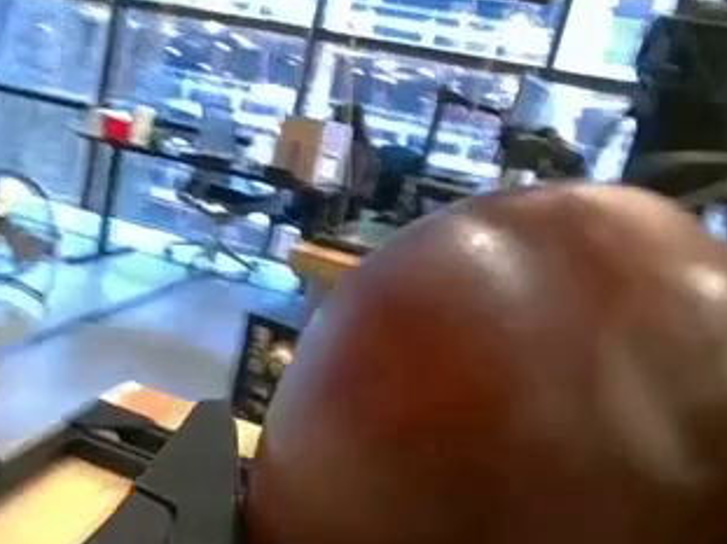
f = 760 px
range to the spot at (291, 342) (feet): 8
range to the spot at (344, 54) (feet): 15
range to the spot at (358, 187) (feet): 13
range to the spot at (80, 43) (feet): 16
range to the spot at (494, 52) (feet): 14
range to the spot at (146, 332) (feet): 12
